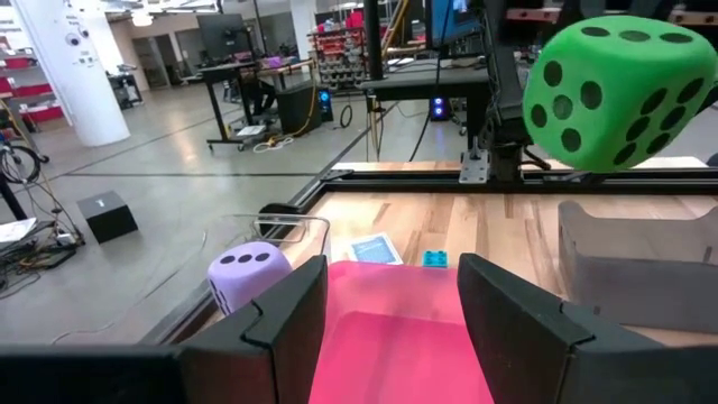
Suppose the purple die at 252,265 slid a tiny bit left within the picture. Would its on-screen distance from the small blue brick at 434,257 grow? yes
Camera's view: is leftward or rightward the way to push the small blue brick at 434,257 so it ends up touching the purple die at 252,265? leftward
